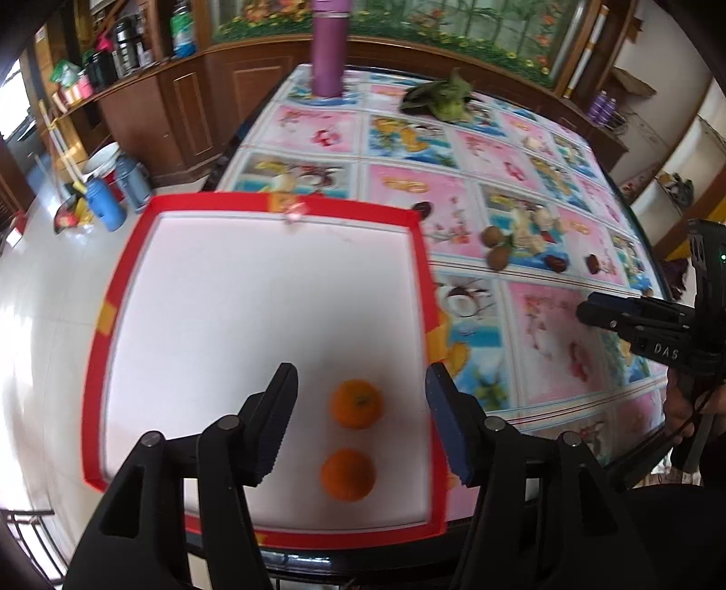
> Set the gripper width for the orange fruit at (356, 404): how wide is it (cm)?
roughly 3.1 cm
> What distance is the purple bottle at (329, 60) from the camera at (cm)?
roughly 33.9 cm
> Can you tell me whether the red-rimmed white tray at (220, 292) or the orange fruit at (356, 404) is closer to the camera?
the orange fruit
